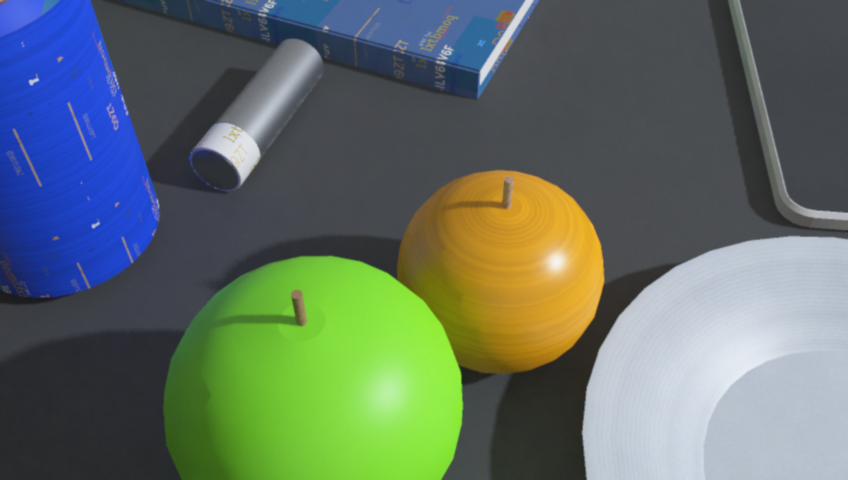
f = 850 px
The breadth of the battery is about 2 cm.
